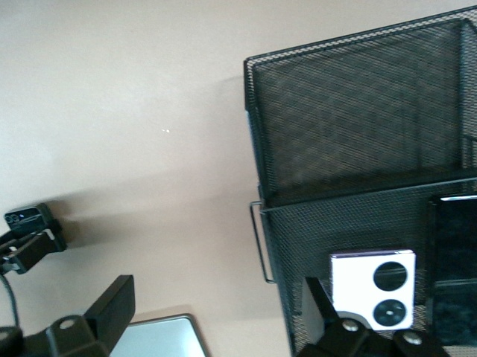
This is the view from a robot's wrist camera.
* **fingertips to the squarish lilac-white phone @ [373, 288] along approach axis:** 102 millimeters
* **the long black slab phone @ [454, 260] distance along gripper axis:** 91 millimeters
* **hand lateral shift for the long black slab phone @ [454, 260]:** right by 205 millimeters
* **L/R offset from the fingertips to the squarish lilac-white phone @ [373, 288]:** right by 138 millimeters
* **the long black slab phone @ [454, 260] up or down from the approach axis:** down
